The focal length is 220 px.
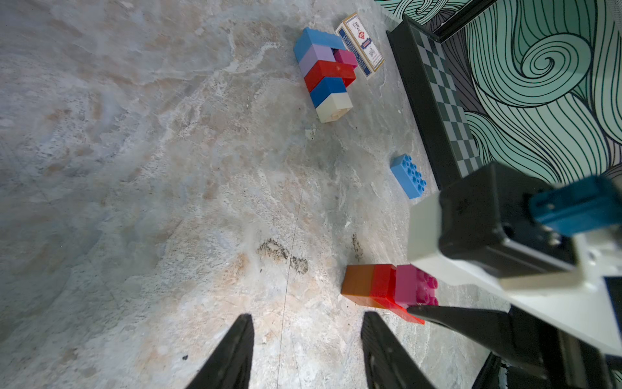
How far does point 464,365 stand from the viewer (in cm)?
34.9

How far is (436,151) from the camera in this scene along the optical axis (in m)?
0.44

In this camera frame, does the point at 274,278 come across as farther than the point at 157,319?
Yes

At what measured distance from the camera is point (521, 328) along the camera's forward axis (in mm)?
125

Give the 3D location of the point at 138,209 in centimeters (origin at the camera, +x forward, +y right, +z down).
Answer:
(15.3, -11.8, 0.7)

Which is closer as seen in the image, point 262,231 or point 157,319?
point 157,319

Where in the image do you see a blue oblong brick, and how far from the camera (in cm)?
(408, 175), 34.3 cm

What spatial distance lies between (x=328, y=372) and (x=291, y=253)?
0.11m

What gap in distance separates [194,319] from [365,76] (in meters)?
0.40

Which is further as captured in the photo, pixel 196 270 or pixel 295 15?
pixel 295 15

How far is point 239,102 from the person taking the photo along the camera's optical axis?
0.721 feet

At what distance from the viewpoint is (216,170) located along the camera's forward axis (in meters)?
0.19

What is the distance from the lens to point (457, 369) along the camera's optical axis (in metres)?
0.34

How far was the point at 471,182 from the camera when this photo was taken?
0.298 ft

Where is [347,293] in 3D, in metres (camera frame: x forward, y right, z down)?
(0.230, 0.043, 0.094)

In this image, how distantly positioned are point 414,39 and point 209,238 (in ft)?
1.73

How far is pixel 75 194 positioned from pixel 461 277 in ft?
0.72

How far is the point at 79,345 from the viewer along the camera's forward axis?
0.12 m
